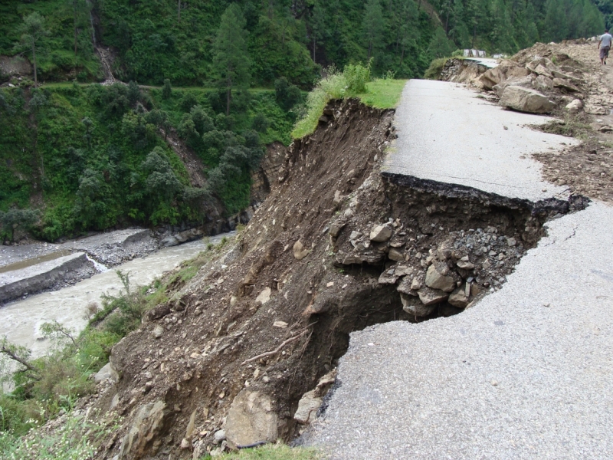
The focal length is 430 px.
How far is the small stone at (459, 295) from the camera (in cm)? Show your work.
Edges: (455, 289), (463, 308)
Physical span ≈ 24.0 cm
Span in the image = √((463 - 455)² + (308 - 289)²) = 21 px
Depth = focal length · physical span / span in the image = 430 · 24.0 / 21 = 491.4 cm
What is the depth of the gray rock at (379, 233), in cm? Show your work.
Edges: (369, 233), (391, 233)
Physical span ≈ 29.9 cm
Span in the image = 391 - 369 = 22 px
Depth = focal length · physical span / span in the image = 430 · 29.9 / 22 = 584.4 cm
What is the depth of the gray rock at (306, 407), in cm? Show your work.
Edges: (317, 390), (297, 422)
Physical span ≈ 34.0 cm
Span in the image = √((317 - 297)² + (422 - 390)²) = 38 px
Depth = focal length · physical span / span in the image = 430 · 34.0 / 38 = 384.7 cm
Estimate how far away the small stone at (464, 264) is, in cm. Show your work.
Edges: (456, 264), (474, 264)
Physical span ≈ 21.8 cm
Span in the image = 474 - 456 = 18 px
Depth = focal length · physical span / span in the image = 430 · 21.8 / 18 = 520.8 cm
